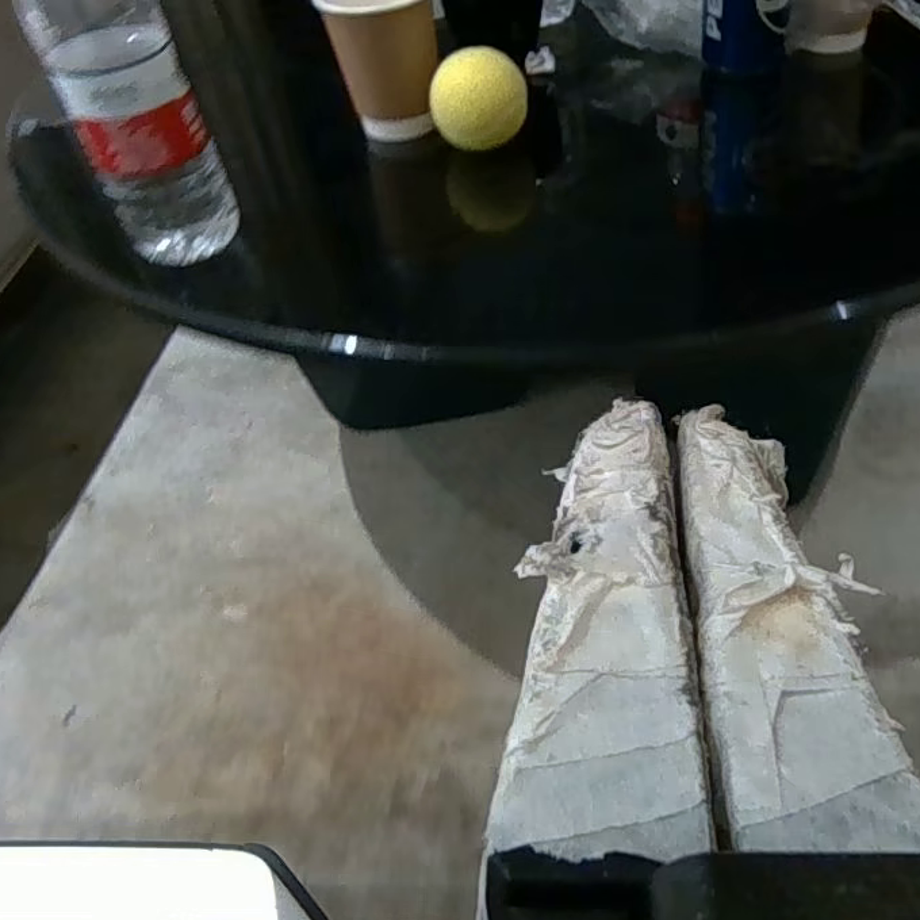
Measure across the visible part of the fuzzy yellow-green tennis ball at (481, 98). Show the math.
Actual span ≈ 6.6 cm
Endpoints: (429, 98), (526, 98)
Span in the image = 526 - 429 = 97 px
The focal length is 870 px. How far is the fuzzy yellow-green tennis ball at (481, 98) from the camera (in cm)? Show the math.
Depth = focal length · actual span / span in the image = 870 · 6.6 / 97 = 59.2 cm
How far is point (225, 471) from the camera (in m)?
1.021
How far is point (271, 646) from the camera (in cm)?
85.7
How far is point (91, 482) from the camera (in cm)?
103.0
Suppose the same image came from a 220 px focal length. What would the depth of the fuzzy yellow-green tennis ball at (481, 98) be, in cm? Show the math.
Depth = focal length · actual span / span in the image = 220 · 6.6 / 97 = 15.0 cm
